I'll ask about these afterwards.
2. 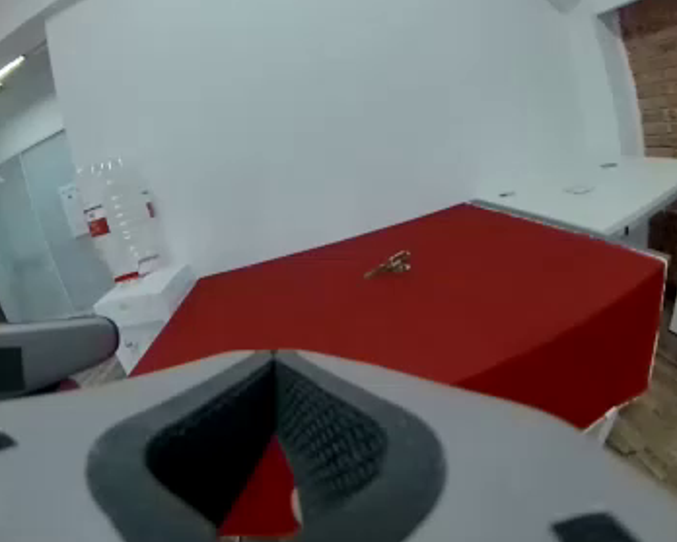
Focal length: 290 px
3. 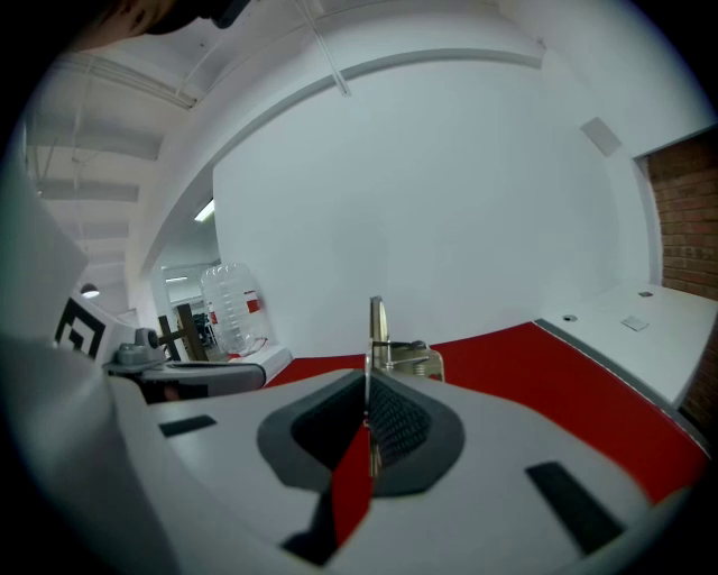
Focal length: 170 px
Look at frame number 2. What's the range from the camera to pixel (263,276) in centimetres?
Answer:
It's 103.1 cm away.
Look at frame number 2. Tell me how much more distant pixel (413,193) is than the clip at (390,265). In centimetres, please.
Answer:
Pixel (413,193) is farther by 35.1 cm.
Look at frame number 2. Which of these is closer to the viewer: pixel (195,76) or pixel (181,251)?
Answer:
Pixel (195,76) is closest.
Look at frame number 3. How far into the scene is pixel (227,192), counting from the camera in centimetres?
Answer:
Pixel (227,192) sits about 80.9 cm away.
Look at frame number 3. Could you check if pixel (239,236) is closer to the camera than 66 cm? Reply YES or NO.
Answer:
NO
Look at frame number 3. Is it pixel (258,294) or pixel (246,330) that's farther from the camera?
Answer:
The farther one is pixel (258,294).
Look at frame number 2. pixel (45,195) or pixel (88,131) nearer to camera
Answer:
Pixel (88,131) is closer to the camera.
